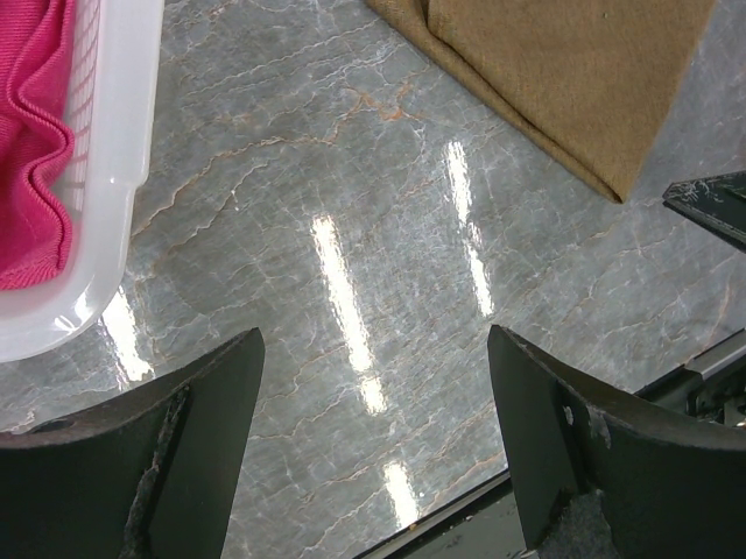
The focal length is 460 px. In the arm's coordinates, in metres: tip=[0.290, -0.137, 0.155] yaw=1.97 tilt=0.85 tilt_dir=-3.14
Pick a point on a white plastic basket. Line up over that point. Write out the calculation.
White plastic basket: at (118, 32)
Where the gripper would land: (283, 287)
Offset right in the picture ≈ -0.072 m
Offset up in the picture ≈ 0.098 m
Picture right, in the arm's axes = (cos(yaw), sin(yaw)) = (cos(1.97), sin(1.97)) = (-0.389, 0.921)
Picture up, in the arm's axes = (-sin(yaw), cos(yaw)) = (-0.921, -0.389)
Move = offset right × picture right + offset up × picture up = -0.072 × (-0.389, 0.921) + 0.098 × (-0.921, -0.389) = (-0.062, -0.104) m
New position = tip + move = (0.290, -0.137) + (-0.062, -0.104) = (0.228, -0.241) m
Length of the move = √((-0.062)² + (-0.104)²) = 0.121 m
Lined up to begin with (within 0.02 m)? 0.121 ≥ 0.02, so no
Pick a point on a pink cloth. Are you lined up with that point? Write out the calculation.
Pink cloth: at (35, 26)
Where the gripper would land: (283, 287)
Offset right in the picture ≈ -0.110 m
Offset up in the picture ≈ 0.122 m
Picture right, in the arm's axes = (cos(yaw), sin(yaw)) = (cos(1.97), sin(1.97)) = (-0.389, 0.921)
Picture up, in the arm's axes = (-sin(yaw), cos(yaw)) = (-0.921, -0.389)
Move = offset right × picture right + offset up × picture up = -0.110 × (-0.389, 0.921) + 0.122 × (-0.921, -0.389) = (-0.070, -0.149) m
New position = tip + move = (0.290, -0.137) + (-0.070, -0.149) = (0.220, -0.286) m
Length of the move = √((-0.070)² + (-0.149)²) = 0.165 m
Lined up (within 0.02 m)? 0.165 ≥ 0.02, so no
